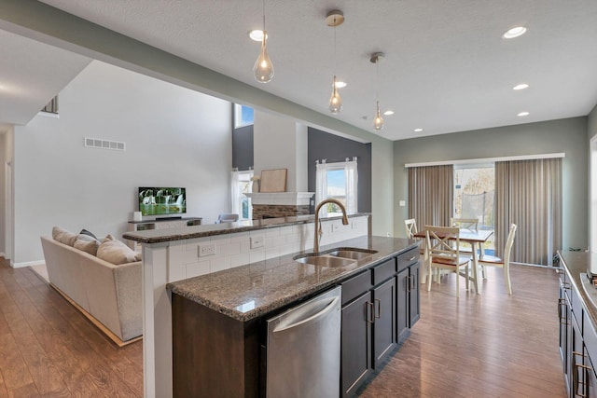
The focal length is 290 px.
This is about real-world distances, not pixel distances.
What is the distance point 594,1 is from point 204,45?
2908 mm

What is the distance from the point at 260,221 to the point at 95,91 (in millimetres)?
6490

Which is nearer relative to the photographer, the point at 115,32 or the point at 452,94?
the point at 115,32

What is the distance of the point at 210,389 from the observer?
1.33 metres

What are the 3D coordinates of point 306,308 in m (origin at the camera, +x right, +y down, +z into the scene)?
(0.04, 0.53, 1.41)

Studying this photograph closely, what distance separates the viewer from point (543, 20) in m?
2.19

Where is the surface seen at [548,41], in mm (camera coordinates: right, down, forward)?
(2140, -1347, 2496)

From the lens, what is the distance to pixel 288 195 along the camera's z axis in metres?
6.45

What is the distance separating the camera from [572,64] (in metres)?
2.95

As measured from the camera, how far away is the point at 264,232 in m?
2.07

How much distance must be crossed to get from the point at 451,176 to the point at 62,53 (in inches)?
257

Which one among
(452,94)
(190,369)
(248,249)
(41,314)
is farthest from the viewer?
(452,94)

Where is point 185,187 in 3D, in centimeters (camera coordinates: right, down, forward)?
(-315, -31, 812)

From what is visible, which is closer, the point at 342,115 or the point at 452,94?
the point at 452,94

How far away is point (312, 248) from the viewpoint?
8.25ft

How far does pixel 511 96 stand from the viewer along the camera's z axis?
3930 mm

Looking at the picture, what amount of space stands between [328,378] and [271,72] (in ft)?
5.95

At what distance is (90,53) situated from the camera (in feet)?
7.72

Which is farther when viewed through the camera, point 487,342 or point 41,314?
point 41,314

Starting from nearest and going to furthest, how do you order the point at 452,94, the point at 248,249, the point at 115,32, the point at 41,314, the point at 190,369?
the point at 190,369 < the point at 248,249 < the point at 115,32 < the point at 41,314 < the point at 452,94

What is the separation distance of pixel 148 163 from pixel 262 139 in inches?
116

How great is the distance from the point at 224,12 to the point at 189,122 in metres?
6.70

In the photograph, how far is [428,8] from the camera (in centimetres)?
207
